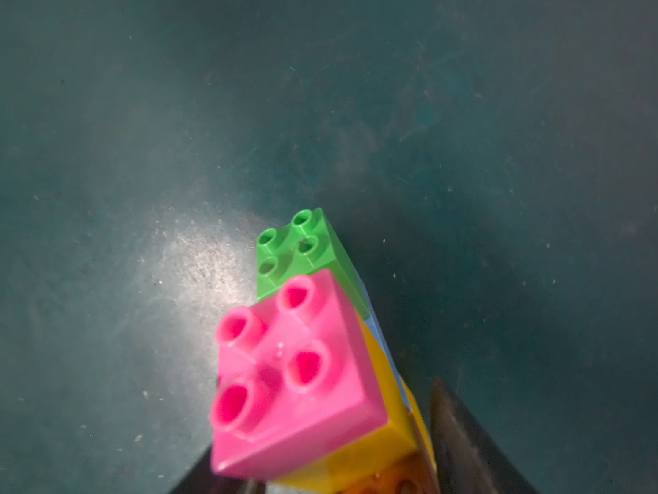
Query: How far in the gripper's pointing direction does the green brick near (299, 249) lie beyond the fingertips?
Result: 0.033 m.
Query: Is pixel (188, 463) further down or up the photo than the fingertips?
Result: Down.
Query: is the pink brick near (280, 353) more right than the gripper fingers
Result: No.
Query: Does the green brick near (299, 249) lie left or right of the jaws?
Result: Left.
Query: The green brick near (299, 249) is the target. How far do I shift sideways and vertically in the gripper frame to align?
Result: Left 0.017 m / up 0.035 m.
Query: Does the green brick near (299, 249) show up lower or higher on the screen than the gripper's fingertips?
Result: Higher.
